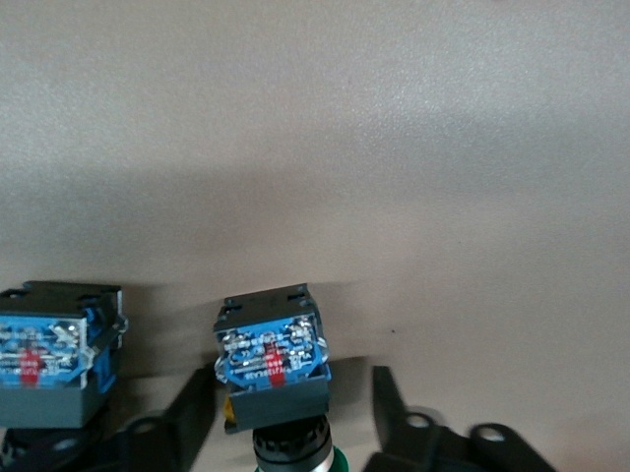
Estimate the real-world distance between point (221, 447) and the green-capped button at (272, 359). Round it. Write numbers in words.
Six centimetres
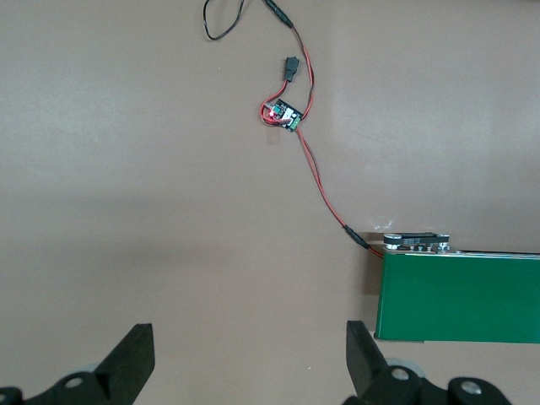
Estimate the real-world distance between point (504, 295) and point (291, 197). Round it. Write numbers in words.
Thirty-nine centimetres
